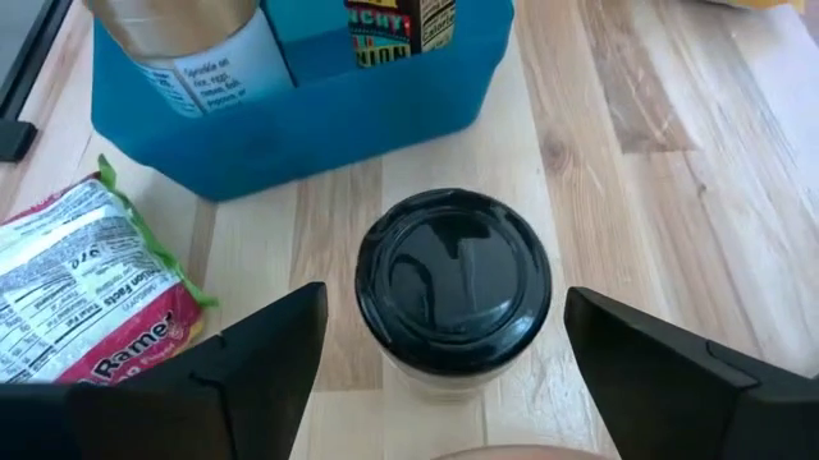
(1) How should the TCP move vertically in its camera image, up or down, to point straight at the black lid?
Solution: Up, in its own frame.
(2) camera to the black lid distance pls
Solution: Around 3.6 in.
